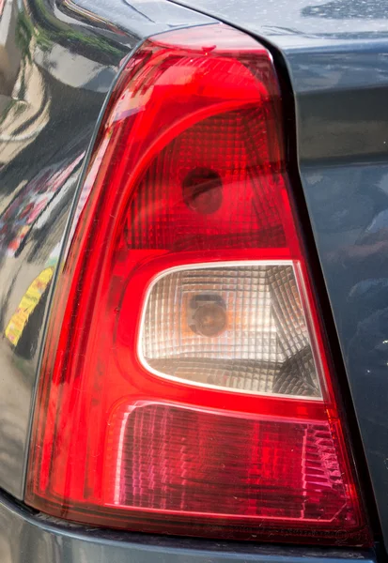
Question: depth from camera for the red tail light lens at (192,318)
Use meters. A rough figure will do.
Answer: 0.92

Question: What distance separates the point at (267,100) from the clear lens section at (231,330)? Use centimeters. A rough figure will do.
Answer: 18

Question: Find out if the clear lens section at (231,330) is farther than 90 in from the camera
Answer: no

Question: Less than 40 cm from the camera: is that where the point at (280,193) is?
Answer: no

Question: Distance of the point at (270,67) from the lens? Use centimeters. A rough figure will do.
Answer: 89

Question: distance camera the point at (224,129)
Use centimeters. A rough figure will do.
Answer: 89

